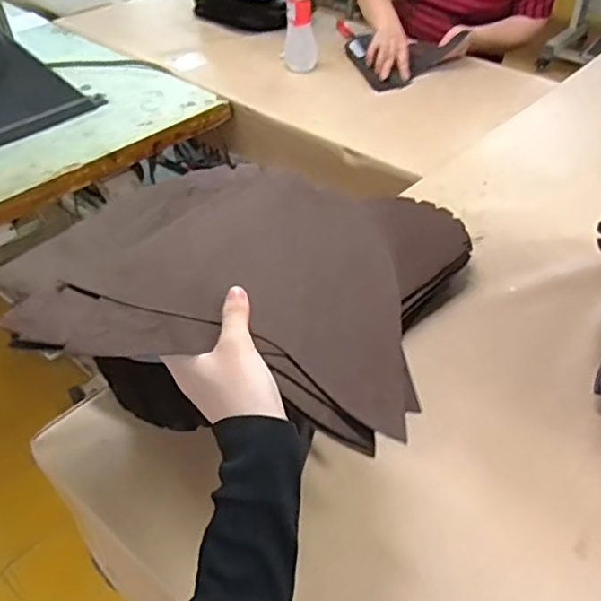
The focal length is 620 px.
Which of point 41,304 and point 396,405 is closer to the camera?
point 41,304

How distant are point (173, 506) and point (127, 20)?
4.663 ft

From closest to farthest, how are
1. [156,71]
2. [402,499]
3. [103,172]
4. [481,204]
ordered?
[402,499]
[481,204]
[103,172]
[156,71]

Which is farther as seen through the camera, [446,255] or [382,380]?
[446,255]

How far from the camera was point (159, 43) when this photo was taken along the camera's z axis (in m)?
1.576

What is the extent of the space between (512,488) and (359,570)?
16.8 cm

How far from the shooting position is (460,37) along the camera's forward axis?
4.534 ft

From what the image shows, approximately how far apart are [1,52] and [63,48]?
38.2 centimetres

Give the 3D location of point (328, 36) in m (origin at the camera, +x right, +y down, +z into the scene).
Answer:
(0.068, -0.601, 1.466)

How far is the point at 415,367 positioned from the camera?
2.245 feet

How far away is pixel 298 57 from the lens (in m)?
1.354

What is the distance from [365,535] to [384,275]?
0.233 meters

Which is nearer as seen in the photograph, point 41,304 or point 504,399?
point 41,304

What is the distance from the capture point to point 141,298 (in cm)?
43.7

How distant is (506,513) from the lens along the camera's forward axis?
0.547 meters

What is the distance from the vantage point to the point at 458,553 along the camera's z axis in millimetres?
521

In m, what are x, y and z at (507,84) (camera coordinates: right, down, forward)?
(0.418, -0.432, 1.262)

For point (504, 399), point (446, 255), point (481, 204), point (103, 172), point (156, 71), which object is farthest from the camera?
point (156, 71)

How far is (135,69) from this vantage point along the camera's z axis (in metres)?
1.366

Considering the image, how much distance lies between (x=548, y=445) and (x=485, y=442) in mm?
63

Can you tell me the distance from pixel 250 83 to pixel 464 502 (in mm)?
1037

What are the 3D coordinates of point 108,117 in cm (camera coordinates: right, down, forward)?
(-35.7, -33.8, 120.8)

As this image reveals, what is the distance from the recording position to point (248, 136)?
1.260 meters
